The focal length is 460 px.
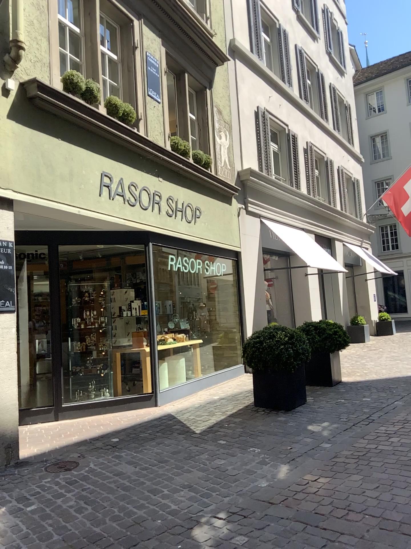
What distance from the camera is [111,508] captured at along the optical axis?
3.09 m

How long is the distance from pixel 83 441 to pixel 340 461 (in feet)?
8.11

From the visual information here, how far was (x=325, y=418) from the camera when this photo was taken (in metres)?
4.98

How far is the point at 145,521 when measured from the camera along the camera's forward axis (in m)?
2.91

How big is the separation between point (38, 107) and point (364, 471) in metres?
4.46

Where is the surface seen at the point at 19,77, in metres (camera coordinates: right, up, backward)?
(-1.90, 1.99, -4.64)

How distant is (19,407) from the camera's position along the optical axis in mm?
4496

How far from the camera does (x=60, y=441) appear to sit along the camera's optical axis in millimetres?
4496

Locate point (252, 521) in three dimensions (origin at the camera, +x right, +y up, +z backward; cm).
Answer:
(28, -152, -279)

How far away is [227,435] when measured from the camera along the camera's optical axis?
15.0 ft

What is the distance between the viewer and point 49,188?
4625mm

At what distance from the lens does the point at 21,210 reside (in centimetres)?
461

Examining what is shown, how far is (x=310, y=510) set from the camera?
2842 mm

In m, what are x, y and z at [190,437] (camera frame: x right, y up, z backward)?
(-0.16, -1.64, -4.55)
